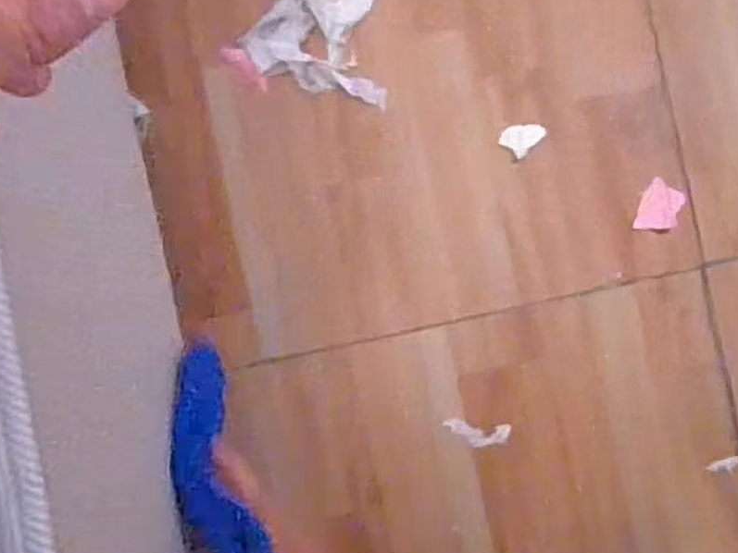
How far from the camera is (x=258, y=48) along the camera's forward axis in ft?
2.071

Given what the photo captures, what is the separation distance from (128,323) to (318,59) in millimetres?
263

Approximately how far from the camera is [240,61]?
2.088 ft

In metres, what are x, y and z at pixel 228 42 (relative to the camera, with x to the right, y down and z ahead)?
(-0.107, -0.192, 0.640)

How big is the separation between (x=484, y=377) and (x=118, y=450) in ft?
0.909

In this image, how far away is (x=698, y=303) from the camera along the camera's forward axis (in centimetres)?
58.0

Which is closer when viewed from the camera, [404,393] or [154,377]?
[154,377]

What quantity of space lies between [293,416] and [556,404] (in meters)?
0.213

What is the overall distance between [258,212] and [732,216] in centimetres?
39.4

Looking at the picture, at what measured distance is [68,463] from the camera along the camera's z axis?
1.466 ft

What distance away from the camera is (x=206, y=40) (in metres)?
0.641

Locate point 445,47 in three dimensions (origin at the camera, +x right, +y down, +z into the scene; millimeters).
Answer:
(67, -192, 615)

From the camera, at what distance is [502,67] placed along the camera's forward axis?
607mm

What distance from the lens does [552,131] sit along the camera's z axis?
603 millimetres

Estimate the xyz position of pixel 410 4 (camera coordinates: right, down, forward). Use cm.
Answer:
(3.8, -22.8, 61.9)

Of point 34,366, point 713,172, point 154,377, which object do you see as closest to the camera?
point 34,366

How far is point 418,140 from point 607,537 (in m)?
0.371

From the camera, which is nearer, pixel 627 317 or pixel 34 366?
pixel 34 366

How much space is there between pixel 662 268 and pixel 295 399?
1.048 ft

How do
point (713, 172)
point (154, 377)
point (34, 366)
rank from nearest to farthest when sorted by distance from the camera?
point (34, 366) < point (154, 377) < point (713, 172)

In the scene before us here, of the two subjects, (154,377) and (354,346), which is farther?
(354,346)

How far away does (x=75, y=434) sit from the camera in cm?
45.4

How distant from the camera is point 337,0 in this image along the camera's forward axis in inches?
24.58
